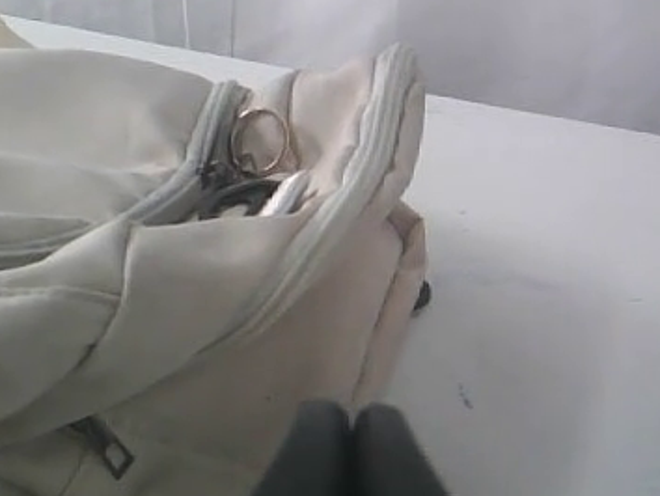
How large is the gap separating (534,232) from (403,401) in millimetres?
192

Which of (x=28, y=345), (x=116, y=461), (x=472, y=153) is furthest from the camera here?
(x=472, y=153)

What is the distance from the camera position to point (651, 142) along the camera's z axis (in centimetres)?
70.4

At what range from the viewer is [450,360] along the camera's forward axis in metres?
0.45

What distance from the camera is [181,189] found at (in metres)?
0.35

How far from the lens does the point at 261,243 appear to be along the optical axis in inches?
10.91

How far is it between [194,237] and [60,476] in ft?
0.34

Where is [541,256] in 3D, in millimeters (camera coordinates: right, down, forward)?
(126, 5, 546)

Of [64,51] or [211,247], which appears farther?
[64,51]

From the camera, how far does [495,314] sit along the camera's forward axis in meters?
0.49

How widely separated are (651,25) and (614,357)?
1.277 ft

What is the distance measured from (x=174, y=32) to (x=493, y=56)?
33.8 centimetres

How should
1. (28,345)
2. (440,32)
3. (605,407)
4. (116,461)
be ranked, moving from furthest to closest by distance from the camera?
1. (440,32)
2. (605,407)
3. (116,461)
4. (28,345)

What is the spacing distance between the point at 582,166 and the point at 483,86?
19.4cm

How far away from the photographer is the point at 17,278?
0.25 metres

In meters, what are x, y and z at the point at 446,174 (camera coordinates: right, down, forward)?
(0.081, -0.051, 0.637)

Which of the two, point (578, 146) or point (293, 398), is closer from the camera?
point (293, 398)

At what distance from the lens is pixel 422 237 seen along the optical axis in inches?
19.40

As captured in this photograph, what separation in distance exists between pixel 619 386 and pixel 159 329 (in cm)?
26.4

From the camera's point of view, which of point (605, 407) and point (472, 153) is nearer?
point (605, 407)

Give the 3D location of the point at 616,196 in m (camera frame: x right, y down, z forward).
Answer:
(0.194, -0.035, 0.620)

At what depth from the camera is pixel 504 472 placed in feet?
1.27

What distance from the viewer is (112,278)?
0.822 ft
